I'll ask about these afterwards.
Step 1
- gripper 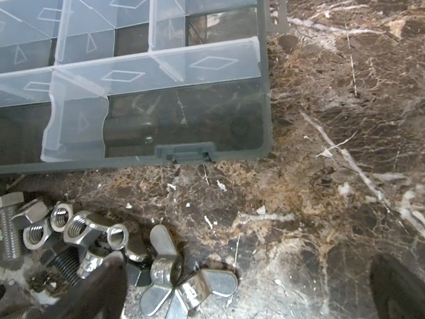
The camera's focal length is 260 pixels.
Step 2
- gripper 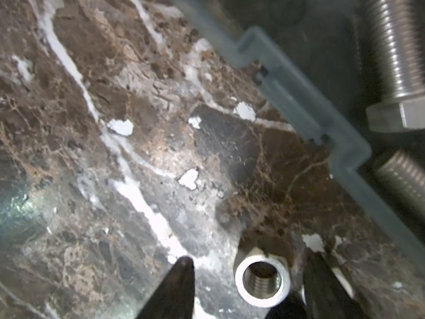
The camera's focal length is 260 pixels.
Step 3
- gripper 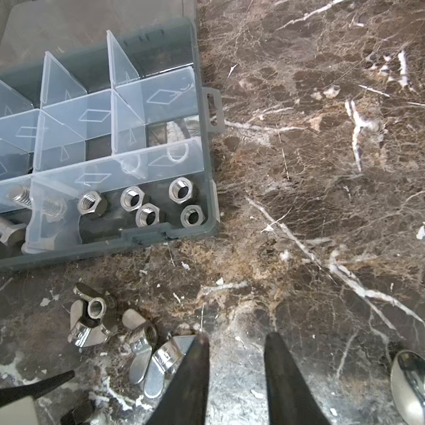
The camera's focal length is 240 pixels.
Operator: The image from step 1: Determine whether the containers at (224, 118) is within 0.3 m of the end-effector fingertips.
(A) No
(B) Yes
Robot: B
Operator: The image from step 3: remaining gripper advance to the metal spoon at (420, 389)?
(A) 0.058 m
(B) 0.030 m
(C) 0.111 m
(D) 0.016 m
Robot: B
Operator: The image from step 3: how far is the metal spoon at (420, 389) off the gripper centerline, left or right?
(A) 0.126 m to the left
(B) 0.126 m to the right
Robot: B
